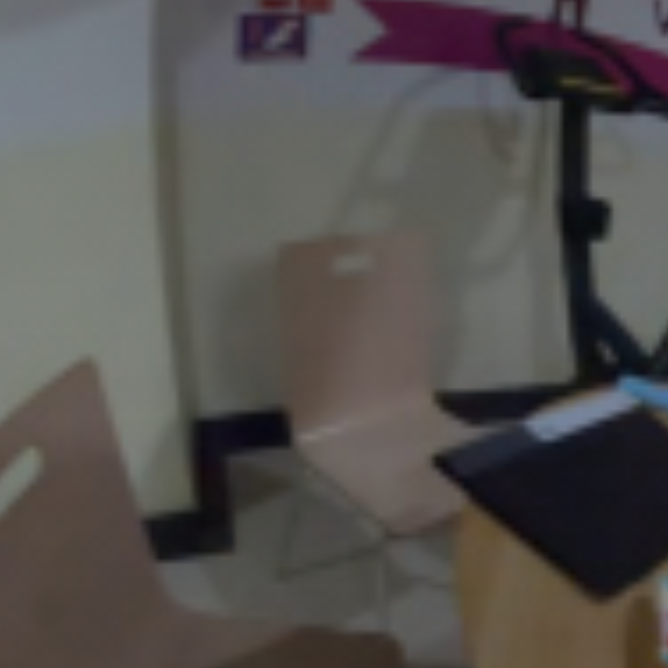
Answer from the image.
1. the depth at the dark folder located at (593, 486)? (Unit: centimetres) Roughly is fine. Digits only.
59
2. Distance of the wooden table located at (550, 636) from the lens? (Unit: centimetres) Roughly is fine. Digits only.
42
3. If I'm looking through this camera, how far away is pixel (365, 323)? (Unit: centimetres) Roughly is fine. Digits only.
142
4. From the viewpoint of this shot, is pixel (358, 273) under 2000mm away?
Yes.
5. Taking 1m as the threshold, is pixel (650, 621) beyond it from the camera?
No.
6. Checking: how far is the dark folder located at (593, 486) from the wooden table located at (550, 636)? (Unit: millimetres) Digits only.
213
